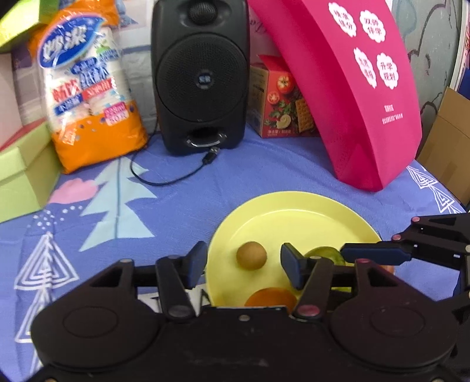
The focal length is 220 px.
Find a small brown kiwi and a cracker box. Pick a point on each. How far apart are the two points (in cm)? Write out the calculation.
Small brown kiwi: at (251, 255), depth ≈ 17.8 cm
Cracker box: at (279, 103), depth ≈ 31.6 cm
Difference across the image ≈ 19.8 cm
Depth difference = 31.6 − 17.8 = 13.8 cm
Straight-line distance = √(difference across the image² + depth difference²) = √(19.8² + 13.8²) = 24.1 cm
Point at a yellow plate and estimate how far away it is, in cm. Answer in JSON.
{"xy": [294, 212], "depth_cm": 24.3}
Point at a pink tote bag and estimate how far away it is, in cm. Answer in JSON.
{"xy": [352, 88], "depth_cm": 22.4}
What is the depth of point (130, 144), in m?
0.285
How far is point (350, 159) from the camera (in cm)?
26.9
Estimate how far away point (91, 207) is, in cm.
21.8
